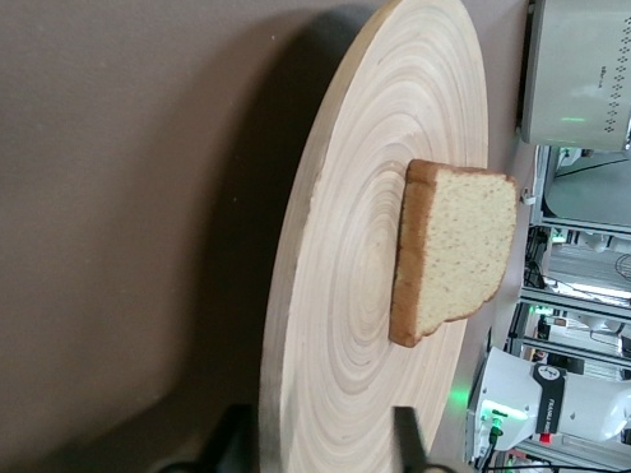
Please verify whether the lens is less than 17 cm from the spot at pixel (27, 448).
yep
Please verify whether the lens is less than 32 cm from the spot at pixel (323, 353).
yep
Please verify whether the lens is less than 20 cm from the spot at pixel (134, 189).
yep
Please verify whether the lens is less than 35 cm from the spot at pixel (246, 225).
yep
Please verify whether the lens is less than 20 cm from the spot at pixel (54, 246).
yep
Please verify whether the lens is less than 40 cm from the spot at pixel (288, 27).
yep
